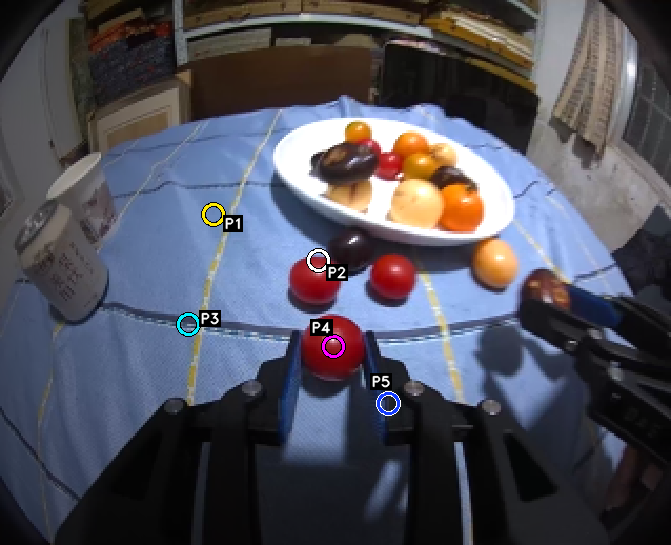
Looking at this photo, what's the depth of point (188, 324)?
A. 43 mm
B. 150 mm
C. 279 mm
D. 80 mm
B.
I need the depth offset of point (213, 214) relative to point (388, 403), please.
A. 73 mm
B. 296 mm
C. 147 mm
C.
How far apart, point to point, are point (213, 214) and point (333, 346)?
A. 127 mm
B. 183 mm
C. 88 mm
B.
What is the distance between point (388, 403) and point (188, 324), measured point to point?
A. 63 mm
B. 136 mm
B.
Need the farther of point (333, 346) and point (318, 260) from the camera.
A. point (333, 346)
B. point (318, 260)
B.
